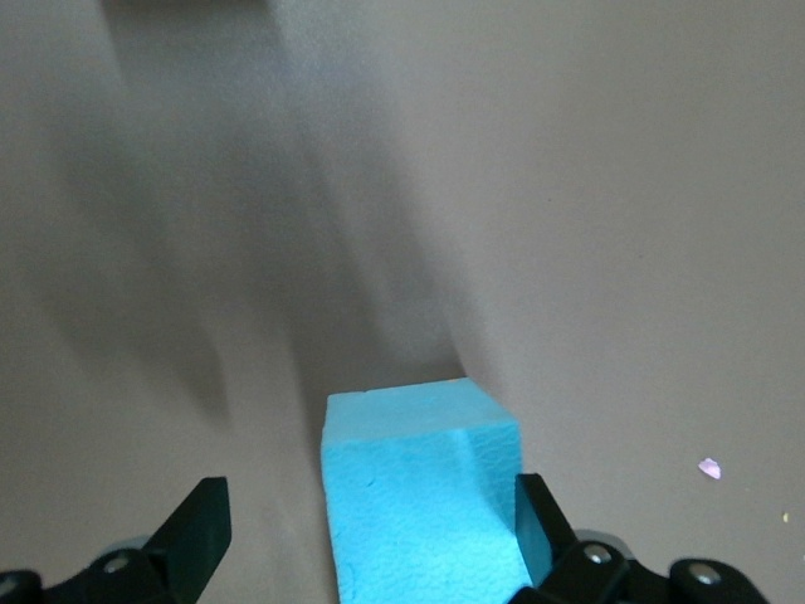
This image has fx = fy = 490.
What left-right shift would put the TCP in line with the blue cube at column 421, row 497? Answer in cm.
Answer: Right: 1.5 centimetres.
